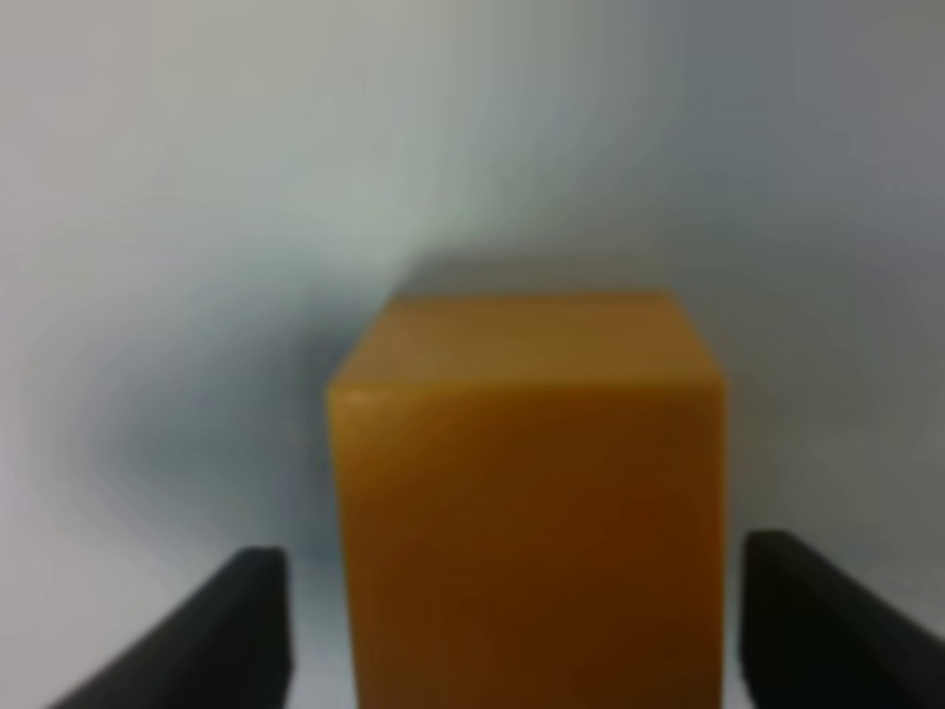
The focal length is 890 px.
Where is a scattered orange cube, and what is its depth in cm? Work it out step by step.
Pixel: (526, 486)
Edge pixels: (338, 500), (725, 500)
Apparent size = 725 - 338 = 387 px
Real size: about 4.5 cm
Distance from the camera = focal length * real size / apparent size = 890 * 4.5 / 387 = 10.3 cm
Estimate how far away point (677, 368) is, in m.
0.100
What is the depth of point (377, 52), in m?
0.119
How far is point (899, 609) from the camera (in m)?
0.106
